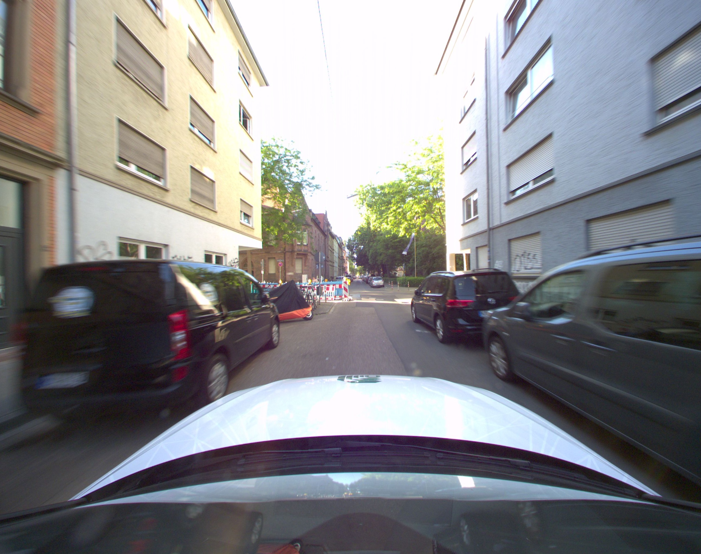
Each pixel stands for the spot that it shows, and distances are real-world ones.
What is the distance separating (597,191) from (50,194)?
12051 millimetres

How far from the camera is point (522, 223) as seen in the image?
29.5 feet

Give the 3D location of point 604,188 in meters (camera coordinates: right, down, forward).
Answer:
(5.66, -1.95, 5.97)

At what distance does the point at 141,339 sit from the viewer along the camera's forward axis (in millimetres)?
2638

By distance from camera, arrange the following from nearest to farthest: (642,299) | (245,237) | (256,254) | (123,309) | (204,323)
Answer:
(642,299) < (123,309) < (204,323) < (245,237) < (256,254)

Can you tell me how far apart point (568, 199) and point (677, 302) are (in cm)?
671

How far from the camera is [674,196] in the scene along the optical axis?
4.65m

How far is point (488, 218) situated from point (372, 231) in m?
46.1

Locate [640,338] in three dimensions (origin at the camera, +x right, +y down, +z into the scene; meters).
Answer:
(2.04, 0.45, 1.88)

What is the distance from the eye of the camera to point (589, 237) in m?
6.50

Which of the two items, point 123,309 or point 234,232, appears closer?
point 123,309

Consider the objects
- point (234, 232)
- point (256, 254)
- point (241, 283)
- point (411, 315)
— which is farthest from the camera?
point (256, 254)

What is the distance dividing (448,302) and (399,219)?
1862 cm

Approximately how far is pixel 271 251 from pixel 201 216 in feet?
73.9

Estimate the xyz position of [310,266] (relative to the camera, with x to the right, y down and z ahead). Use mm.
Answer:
(-5972, -1174, 34741)

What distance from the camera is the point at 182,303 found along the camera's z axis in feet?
8.94

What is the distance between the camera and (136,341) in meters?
2.60

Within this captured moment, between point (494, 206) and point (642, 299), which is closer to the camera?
point (642, 299)

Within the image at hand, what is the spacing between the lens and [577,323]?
7.92 ft

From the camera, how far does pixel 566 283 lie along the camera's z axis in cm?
267

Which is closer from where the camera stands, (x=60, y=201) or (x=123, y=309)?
(x=123, y=309)

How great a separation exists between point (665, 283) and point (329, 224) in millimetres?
53237

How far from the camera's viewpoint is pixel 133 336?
8.49 ft
